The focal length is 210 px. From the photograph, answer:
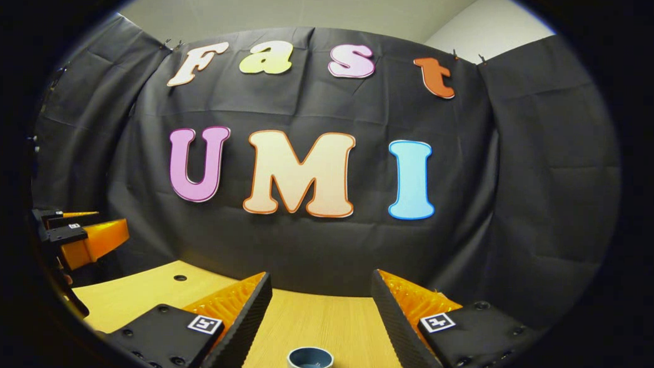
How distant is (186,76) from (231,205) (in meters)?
0.717

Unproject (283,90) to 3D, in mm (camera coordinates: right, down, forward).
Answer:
(-165, -406, 678)

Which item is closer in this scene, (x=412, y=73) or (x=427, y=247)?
(x=427, y=247)

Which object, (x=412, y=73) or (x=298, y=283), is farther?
(x=412, y=73)

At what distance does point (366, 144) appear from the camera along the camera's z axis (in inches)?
25.61

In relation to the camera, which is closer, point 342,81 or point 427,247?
point 427,247

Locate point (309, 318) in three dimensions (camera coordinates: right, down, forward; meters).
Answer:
(-0.049, 0.440, 0.450)

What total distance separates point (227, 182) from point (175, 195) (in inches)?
9.47

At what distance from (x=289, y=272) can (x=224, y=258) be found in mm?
247

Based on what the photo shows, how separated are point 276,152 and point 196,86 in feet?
1.721

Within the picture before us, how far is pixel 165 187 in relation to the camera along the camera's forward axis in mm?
578

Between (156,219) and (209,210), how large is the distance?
27.1 cm

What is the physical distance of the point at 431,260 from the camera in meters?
0.605

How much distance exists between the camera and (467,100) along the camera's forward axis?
69.4 cm

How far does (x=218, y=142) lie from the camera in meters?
0.619

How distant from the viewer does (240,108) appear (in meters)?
0.650

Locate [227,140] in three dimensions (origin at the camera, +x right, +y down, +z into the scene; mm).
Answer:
(-352, -174, 631)

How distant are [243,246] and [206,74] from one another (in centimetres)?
82.7

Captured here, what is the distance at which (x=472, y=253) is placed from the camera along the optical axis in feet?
1.993

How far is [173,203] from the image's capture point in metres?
0.591

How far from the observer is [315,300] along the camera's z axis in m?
0.564
